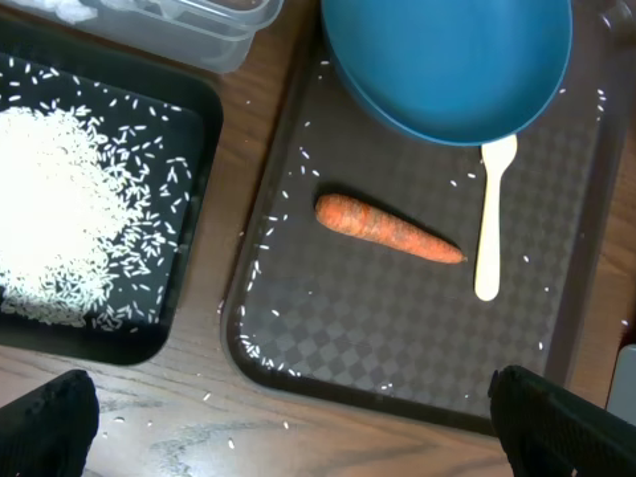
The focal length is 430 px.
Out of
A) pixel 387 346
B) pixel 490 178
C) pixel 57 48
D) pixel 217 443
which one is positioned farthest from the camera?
pixel 490 178

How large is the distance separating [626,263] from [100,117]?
469 millimetres

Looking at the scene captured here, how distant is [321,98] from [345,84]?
31mm

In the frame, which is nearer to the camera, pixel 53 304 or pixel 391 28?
pixel 53 304

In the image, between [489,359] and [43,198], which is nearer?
[43,198]

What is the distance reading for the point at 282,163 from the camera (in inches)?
12.70

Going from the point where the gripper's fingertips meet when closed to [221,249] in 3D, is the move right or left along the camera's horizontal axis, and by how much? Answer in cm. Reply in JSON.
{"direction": "left", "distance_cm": 6.3}

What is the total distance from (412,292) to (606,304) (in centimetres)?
19.8

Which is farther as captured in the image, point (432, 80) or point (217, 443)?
point (432, 80)

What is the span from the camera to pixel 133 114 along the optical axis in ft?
0.963

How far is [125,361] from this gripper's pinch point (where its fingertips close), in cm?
22.7

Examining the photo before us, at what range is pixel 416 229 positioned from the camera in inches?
13.34

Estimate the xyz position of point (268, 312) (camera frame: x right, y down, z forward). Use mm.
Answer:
(-37, 54, 318)

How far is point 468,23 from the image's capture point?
369 mm

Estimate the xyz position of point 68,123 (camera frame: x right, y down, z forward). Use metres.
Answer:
(-0.170, -0.078, 0.282)

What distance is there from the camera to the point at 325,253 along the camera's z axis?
331mm

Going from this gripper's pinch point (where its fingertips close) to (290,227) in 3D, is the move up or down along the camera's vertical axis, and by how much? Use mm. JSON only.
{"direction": "up", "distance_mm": 42}

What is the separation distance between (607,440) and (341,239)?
27.2cm

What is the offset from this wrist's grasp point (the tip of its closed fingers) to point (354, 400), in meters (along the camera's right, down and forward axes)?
(0.035, 0.092, 0.241)

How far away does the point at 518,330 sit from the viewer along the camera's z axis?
0.379 metres

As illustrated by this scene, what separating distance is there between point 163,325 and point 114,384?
5.2cm

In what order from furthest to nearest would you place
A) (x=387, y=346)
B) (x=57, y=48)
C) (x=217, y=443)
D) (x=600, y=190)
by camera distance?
(x=600, y=190) > (x=387, y=346) > (x=217, y=443) > (x=57, y=48)

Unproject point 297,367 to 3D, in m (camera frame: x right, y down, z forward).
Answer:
(-0.016, 0.097, 0.324)

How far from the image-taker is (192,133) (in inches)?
12.03

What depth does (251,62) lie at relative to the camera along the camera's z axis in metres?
0.320

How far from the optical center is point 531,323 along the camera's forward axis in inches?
15.08

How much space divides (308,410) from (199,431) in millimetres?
82
